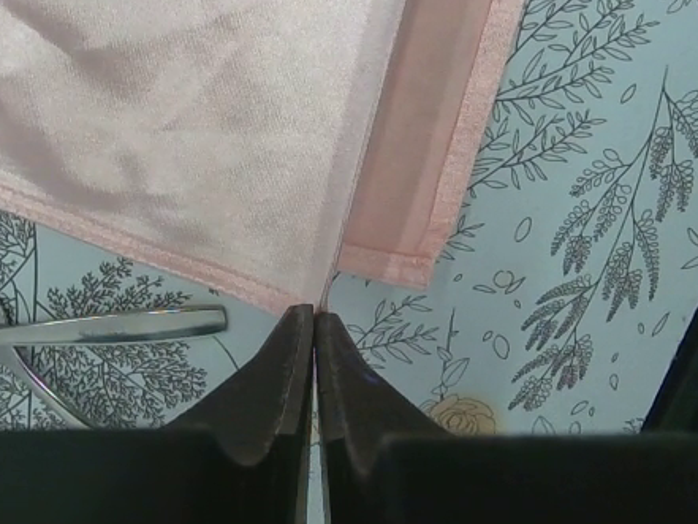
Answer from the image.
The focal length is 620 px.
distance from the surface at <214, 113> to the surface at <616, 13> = 11.2 cm.
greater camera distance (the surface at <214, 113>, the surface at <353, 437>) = The surface at <214, 113>.
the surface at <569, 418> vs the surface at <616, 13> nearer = The surface at <616, 13>.
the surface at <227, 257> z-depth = 18.6 cm.
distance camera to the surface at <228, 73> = 16.8 cm.
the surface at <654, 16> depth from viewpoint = 16.8 cm.
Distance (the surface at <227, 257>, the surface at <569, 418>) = 12.6 cm.
